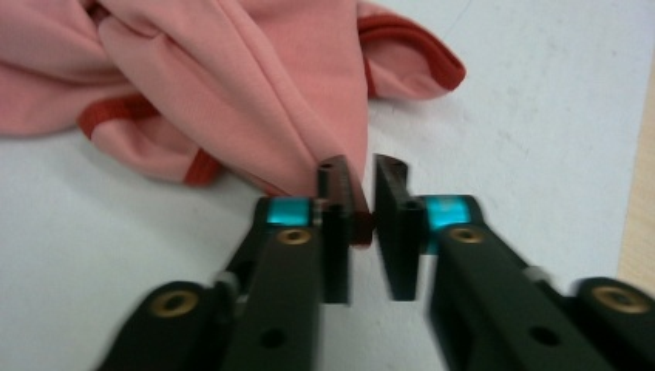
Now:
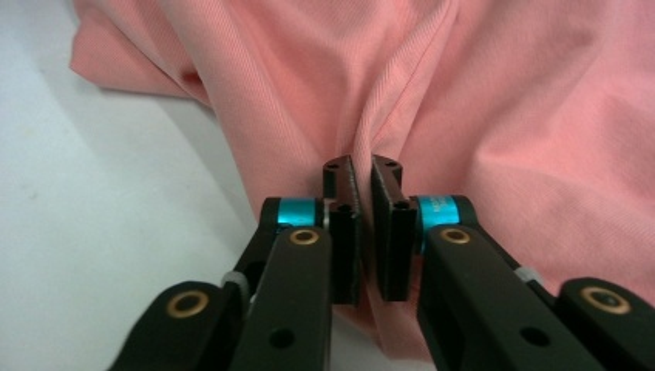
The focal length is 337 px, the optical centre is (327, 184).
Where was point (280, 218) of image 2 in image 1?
on the gripper
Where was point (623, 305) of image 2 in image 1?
on the gripper
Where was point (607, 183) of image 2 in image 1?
hidden
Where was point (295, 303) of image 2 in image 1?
on the gripper
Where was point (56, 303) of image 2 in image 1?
out of view
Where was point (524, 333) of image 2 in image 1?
on the gripper
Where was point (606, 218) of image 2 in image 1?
hidden
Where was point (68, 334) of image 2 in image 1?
out of view
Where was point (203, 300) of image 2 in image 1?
on the gripper
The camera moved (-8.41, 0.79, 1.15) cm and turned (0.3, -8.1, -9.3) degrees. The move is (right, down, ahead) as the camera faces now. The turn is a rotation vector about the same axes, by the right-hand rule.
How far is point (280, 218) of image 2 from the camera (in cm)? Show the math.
Match in image 1: it moves with the camera, so can't triangulate
Estimated depth ≈ 8.0 cm
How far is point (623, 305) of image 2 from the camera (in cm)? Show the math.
Match in image 1: it moves with the camera, so can't triangulate
Estimated depth ≈ 5.4 cm
